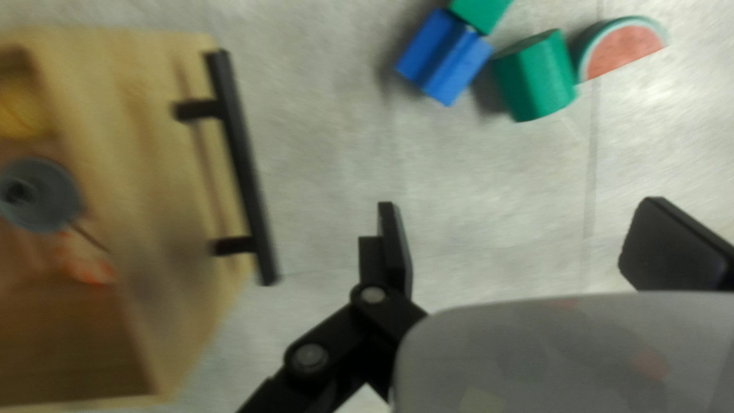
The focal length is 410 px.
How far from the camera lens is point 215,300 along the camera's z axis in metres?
0.225

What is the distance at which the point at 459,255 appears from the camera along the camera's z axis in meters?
0.314

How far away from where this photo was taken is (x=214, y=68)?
0.189 m

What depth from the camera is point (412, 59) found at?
236mm

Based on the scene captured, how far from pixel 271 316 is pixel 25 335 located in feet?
0.528

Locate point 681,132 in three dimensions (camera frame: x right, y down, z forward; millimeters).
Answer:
(209, -51, 272)

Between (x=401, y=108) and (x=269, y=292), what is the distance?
7.08 inches

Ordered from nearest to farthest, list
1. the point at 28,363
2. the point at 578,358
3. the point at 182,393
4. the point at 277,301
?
the point at 578,358, the point at 28,363, the point at 277,301, the point at 182,393

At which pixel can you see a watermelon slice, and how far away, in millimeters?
(623,49), 234 millimeters

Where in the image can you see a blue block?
(444, 57)

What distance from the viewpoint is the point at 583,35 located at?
24.7 centimetres

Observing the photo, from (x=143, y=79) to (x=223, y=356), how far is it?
26.2cm

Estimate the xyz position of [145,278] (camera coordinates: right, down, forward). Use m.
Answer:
(-0.090, 0.028, 0.170)

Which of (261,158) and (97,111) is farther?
(261,158)

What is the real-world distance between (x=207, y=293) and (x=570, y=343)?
0.188 meters

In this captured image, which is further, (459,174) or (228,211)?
(459,174)

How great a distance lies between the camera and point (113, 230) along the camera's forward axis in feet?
0.505

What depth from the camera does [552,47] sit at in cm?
22.3

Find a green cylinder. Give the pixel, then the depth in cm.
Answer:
(536, 77), 22.8 cm

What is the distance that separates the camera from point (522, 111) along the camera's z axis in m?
0.244
